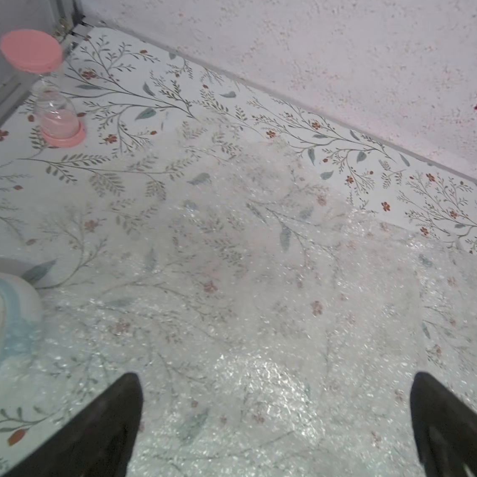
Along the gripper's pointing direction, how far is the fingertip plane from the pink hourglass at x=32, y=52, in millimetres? Around 231 mm forward.
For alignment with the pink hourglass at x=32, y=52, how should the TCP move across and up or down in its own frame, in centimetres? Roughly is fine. It's 22 cm to the left and 11 cm up in the gripper's frame.
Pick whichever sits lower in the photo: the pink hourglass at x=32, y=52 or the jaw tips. The jaw tips are lower in the photo.
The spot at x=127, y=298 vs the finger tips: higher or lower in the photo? In the photo, the spot at x=127, y=298 appears higher than the finger tips.
